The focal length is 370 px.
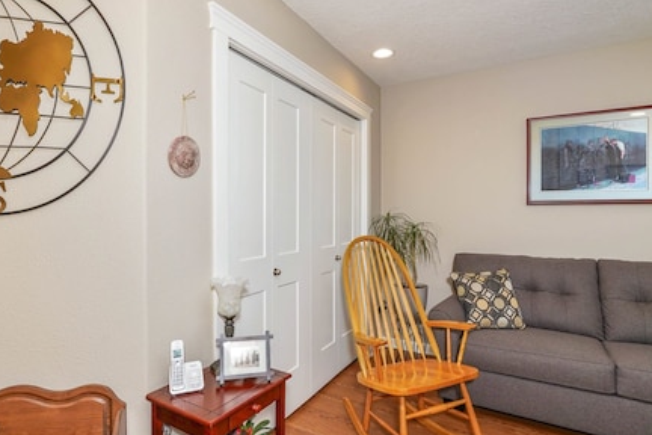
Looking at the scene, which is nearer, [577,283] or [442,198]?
[577,283]

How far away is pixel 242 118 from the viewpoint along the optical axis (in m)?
1.85

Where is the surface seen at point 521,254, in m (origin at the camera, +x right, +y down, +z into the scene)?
(1.56, 0.30, 3.09)

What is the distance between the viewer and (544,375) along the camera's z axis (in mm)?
2167

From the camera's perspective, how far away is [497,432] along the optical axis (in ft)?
7.22

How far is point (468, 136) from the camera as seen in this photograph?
3.25 meters

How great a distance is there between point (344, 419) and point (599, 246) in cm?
222

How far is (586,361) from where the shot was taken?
6.89 ft

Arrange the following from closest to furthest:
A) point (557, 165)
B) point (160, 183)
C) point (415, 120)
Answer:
point (160, 183)
point (557, 165)
point (415, 120)

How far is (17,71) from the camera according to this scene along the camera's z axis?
1.14m

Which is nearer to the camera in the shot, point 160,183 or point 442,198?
point 160,183

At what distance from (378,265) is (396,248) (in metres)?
0.89

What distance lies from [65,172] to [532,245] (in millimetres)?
3139

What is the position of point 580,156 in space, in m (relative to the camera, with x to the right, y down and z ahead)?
(1.88, -0.46, 2.86)

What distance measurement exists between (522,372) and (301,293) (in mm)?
1367

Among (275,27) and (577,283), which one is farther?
(577,283)

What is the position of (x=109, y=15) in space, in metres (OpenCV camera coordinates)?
(-0.79, -0.73, 1.29)

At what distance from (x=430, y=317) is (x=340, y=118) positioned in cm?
160

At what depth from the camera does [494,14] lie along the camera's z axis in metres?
2.32

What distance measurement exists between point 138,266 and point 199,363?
1.47ft

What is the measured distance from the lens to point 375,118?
3474 millimetres

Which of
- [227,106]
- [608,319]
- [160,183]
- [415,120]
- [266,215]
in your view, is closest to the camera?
[160,183]

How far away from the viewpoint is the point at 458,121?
329 cm
